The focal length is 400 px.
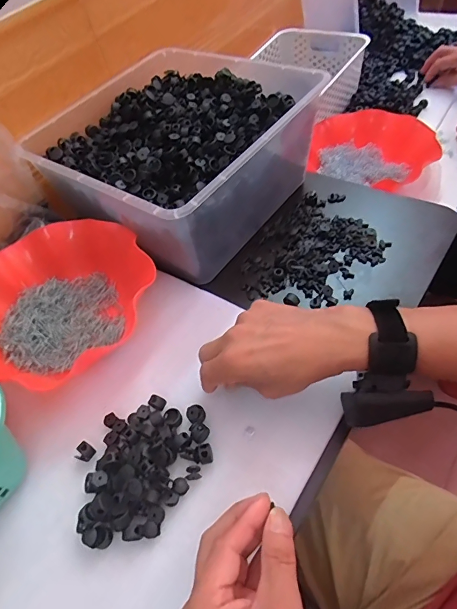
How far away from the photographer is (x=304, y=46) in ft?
2.891

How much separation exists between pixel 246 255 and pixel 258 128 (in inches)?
6.38

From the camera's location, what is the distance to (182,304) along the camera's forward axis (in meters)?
0.490

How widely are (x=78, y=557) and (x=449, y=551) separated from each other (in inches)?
14.13

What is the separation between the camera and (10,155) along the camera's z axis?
0.500m

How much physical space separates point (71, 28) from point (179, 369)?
0.465m

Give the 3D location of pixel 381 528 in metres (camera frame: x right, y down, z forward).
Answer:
(0.163, 0.238, 0.430)

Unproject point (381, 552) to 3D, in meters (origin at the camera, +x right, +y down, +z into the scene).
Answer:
(0.159, 0.259, 0.421)

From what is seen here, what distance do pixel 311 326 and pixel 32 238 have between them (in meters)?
0.370

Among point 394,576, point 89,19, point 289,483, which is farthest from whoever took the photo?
point 89,19

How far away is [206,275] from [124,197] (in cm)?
13.5

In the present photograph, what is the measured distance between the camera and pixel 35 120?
0.525 m

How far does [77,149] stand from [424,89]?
0.739 m

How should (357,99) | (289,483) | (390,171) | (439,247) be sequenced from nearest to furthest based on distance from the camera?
(289,483) < (439,247) < (390,171) < (357,99)

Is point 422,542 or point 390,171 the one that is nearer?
point 422,542

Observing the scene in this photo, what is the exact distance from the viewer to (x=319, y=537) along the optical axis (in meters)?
0.479

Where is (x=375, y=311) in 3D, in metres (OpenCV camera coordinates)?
(0.123, 0.006, 0.338)

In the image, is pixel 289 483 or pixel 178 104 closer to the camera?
pixel 289 483

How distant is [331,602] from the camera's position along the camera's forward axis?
1.514 feet

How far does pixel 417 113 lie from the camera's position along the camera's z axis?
2.628 feet

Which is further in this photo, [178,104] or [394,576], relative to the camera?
[178,104]

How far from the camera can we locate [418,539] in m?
0.419

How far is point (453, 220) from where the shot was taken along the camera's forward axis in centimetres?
51.4
